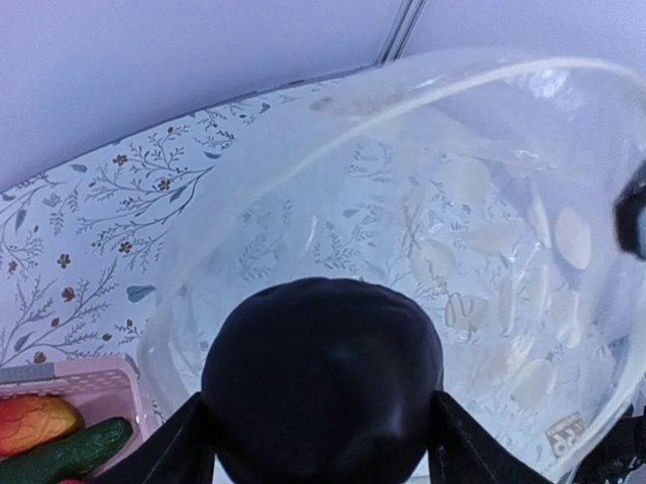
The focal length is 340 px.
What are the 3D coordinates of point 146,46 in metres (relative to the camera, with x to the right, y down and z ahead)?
(-0.204, -0.225, 0.328)

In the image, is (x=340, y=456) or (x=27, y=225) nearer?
(x=340, y=456)

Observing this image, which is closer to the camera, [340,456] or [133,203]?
[340,456]

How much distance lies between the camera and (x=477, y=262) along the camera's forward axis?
434 millimetres

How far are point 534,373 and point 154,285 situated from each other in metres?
0.471

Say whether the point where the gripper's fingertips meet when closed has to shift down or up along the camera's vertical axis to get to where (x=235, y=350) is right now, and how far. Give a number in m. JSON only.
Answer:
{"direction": "up", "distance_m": 0.023}

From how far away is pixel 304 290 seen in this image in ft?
0.296

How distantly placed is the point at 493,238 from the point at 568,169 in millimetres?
181

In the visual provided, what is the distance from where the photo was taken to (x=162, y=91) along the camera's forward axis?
39.5 centimetres

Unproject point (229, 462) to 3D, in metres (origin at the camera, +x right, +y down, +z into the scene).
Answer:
(-0.023, 0.058, 0.074)

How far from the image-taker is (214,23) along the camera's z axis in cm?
36.3

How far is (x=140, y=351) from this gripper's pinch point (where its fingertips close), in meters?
0.258

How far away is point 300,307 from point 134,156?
1.290 feet

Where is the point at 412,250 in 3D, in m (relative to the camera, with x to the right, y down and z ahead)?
(0.114, 0.016, 0.415)

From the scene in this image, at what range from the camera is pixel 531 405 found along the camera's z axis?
346mm

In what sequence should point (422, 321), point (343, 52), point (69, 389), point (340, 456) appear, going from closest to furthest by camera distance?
1. point (340, 456)
2. point (422, 321)
3. point (69, 389)
4. point (343, 52)

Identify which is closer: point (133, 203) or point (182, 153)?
point (133, 203)

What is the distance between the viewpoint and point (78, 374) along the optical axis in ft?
0.623

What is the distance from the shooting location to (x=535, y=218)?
1.608 ft

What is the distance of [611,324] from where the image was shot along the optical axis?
1.501 ft

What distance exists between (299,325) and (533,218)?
54.5 centimetres

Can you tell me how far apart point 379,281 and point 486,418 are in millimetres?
210

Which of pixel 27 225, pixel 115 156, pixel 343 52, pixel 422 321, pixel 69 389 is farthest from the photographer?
pixel 343 52

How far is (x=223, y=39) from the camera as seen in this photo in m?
0.392

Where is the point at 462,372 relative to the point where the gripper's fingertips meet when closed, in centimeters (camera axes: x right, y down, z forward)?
(16.3, 10.3, 25.7)

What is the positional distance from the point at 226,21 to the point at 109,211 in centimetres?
27.5

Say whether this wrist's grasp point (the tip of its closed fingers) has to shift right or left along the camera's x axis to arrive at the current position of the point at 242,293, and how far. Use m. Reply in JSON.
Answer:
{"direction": "left", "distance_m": 0.078}
